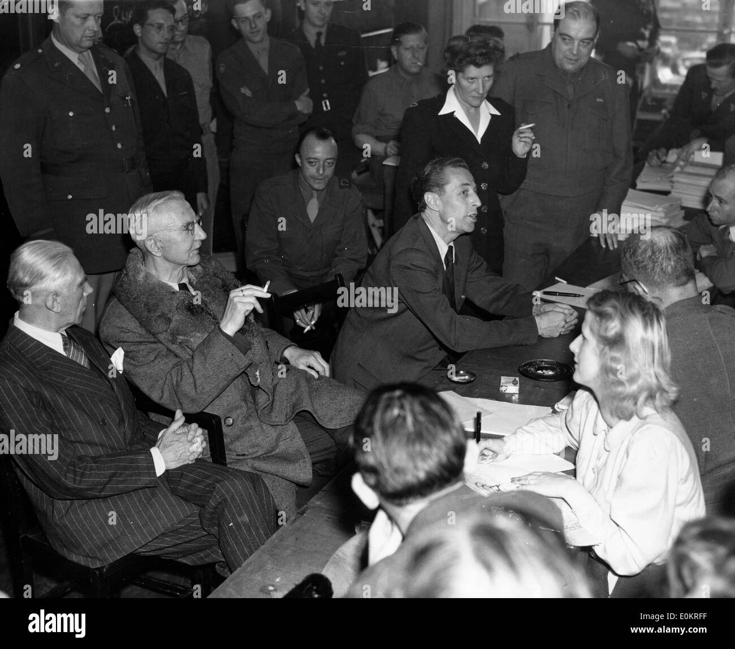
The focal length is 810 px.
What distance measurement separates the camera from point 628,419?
2.07m

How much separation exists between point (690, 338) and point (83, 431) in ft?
6.20

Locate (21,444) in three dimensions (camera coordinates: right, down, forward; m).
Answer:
(-0.98, 0.34, 2.30)

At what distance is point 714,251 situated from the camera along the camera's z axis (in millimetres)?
4137

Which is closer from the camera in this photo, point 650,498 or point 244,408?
point 650,498

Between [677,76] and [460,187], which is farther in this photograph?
[677,76]

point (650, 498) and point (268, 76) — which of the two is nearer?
point (650, 498)

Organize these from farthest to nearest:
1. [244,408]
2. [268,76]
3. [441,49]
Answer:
[441,49] > [268,76] > [244,408]

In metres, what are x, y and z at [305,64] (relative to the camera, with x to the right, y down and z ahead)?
(-0.46, -1.92, 5.95)

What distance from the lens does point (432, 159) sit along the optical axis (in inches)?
162

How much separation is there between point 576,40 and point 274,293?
2.13 m

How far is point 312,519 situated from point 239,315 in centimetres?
90

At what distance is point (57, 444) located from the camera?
236 cm

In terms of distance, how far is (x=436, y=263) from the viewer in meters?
3.26

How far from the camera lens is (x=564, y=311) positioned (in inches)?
131

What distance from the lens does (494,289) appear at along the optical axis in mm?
3580

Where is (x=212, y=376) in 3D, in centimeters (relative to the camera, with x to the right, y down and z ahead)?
(-53, 18, 278)

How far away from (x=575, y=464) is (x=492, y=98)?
264cm

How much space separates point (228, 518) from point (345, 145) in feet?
14.4

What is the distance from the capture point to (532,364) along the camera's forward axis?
303cm

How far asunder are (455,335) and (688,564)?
1.78 m

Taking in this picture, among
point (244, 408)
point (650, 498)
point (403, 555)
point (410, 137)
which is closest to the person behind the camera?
point (403, 555)

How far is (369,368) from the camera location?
3.29 m
